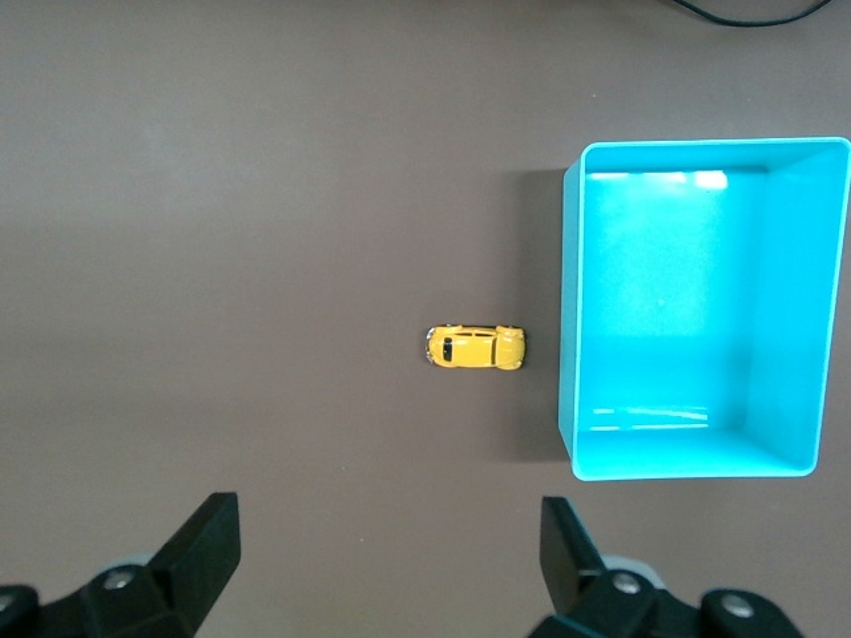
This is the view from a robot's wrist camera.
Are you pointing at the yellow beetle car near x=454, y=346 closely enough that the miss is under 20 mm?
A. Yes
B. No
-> B.
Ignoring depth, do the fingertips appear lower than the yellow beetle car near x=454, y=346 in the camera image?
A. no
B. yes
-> B.
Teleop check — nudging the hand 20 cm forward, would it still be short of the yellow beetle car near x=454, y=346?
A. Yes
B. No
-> A.
